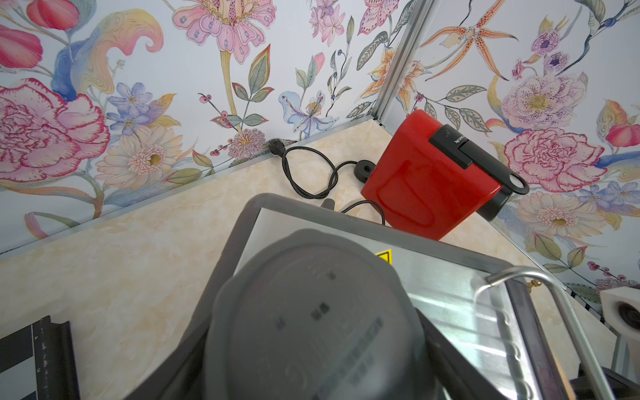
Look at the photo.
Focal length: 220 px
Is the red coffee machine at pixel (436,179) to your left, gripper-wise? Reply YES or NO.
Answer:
NO
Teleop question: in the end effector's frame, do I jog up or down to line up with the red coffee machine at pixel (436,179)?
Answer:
down
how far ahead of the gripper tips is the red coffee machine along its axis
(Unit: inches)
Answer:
11.4 in
